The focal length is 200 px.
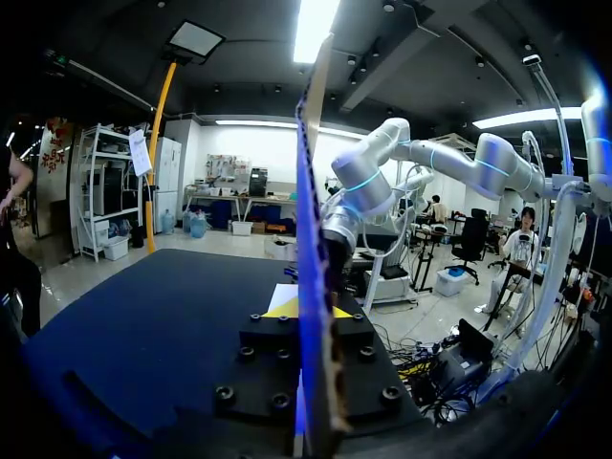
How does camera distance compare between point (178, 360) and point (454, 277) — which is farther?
point (454, 277)

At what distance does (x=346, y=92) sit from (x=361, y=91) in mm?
598

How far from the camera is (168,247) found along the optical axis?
105.56 inches

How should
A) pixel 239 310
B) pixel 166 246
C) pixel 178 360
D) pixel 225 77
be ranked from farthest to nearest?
pixel 225 77 → pixel 166 246 → pixel 239 310 → pixel 178 360

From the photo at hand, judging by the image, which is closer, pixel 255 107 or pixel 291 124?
pixel 255 107

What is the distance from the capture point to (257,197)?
14.141ft

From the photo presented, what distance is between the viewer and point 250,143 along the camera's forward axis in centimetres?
458.7

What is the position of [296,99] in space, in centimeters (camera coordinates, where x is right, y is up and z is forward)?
(-25.4, 292.8, 410.6)

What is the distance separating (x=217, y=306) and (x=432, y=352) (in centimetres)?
142.4

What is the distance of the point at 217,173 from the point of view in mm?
4575

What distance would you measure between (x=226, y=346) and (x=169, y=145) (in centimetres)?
445.8

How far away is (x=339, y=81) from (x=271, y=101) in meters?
1.67

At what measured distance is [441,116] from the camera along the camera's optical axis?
361.7 centimetres

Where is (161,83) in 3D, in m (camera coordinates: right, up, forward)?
(-2.906, 2.790, 2.442)

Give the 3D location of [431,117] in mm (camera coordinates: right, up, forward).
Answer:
(3139, 2714, 3873)

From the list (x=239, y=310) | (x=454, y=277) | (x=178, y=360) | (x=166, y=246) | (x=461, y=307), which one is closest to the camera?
(x=178, y=360)

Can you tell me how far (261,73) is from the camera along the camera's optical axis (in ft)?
10.42

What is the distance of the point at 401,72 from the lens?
250.7 centimetres

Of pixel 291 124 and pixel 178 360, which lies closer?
pixel 178 360

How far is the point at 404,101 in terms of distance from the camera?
358.2 cm

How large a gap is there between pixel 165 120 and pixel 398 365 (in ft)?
20.10

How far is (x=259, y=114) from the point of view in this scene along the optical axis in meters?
4.08

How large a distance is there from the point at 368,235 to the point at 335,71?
338.0 centimetres
